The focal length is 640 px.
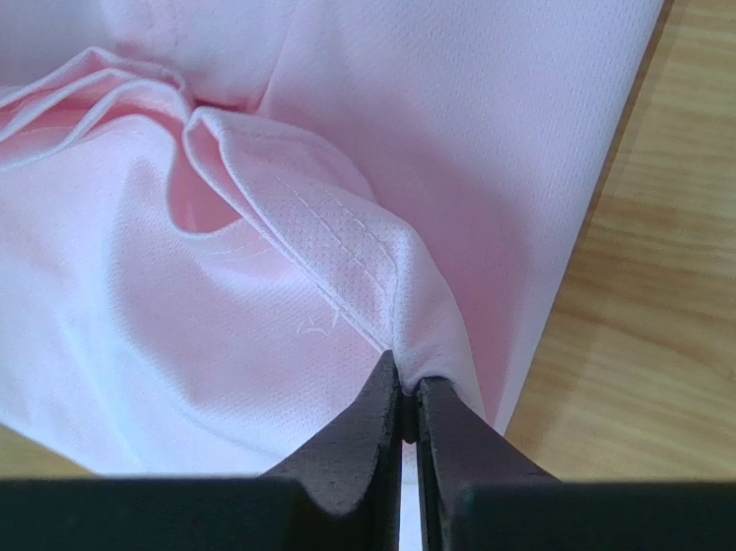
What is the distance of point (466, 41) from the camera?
0.514 ft

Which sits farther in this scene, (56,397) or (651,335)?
(56,397)

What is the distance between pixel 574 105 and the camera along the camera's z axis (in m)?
0.150

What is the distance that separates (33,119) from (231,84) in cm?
5.7

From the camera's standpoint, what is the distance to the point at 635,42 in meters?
0.141

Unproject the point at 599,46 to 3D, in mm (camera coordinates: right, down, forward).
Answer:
(54, -53, 144)

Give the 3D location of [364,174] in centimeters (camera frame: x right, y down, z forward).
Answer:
(-0.1, -2.8, 17.8)

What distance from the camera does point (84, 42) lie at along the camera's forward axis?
0.689ft

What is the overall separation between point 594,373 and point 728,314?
0.039 meters

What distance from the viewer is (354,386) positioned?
18.1 centimetres

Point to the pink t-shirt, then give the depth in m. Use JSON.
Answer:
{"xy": [236, 270], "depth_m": 0.192}

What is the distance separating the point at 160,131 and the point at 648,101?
132 mm

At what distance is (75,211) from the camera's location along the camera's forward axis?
0.209 m

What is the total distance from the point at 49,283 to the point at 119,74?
0.276ft

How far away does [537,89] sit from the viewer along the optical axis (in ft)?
0.502

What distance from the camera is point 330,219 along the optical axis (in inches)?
6.00

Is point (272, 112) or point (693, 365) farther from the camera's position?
point (272, 112)
